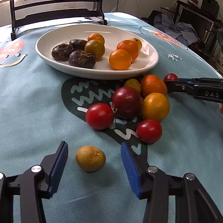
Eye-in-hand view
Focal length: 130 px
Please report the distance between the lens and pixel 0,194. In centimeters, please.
3.9
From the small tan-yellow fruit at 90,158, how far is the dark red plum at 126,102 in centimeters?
7.6
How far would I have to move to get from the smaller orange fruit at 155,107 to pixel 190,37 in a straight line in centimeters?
117.3
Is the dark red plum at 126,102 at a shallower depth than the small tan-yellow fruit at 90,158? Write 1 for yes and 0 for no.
0
